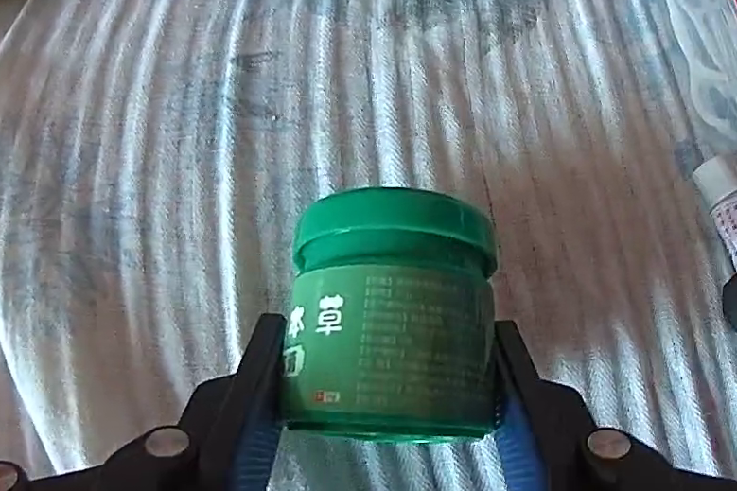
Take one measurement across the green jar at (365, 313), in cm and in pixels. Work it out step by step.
Physical span ~ 3.8 cm
Edges: (286, 313), (494, 315)
Span in pixels = sqrt((494 - 286)**2 + (315 - 313)**2) = 208 px
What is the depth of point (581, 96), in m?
0.164
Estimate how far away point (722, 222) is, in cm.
15.0
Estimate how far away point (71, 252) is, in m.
0.125
